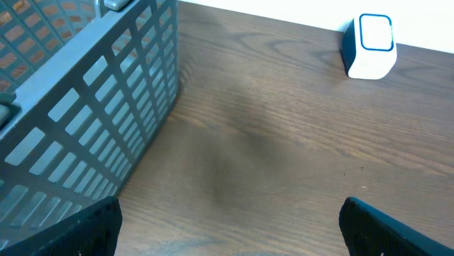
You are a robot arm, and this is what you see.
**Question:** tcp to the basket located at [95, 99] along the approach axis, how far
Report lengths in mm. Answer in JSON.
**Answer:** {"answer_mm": 115}

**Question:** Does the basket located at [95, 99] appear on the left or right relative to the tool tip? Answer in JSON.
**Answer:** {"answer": "left"}

